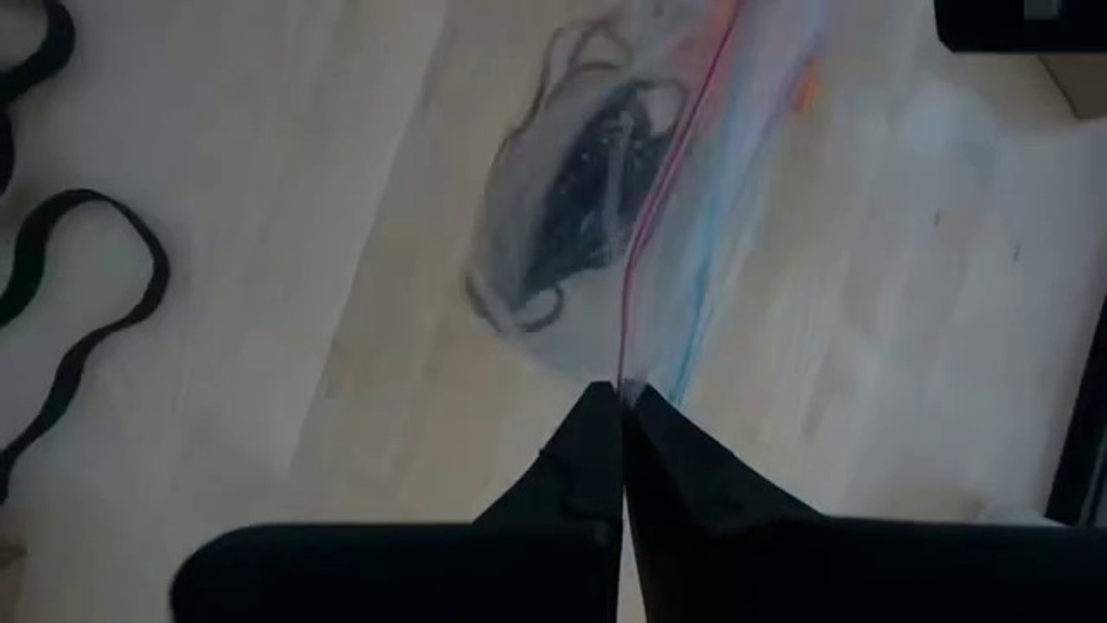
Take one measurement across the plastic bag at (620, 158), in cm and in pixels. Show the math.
Physical size ~ 12.9 cm
Endpoints: (523, 123), (748, 206)
Size in pixels = sqrt((748 - 523)**2 + (206 - 123)**2) = 240 px
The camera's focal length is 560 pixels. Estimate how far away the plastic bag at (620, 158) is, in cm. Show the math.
Distance = focal length * physical size / size in pixels = 560 * 12.9 / 240 = 30.1 cm
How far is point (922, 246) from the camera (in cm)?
33.9
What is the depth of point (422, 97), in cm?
25.6
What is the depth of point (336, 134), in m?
0.247
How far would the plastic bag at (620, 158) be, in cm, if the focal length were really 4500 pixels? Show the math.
Distance = focal length * physical size / size in pixels = 4500 * 12.9 / 240 = 241.9 cm
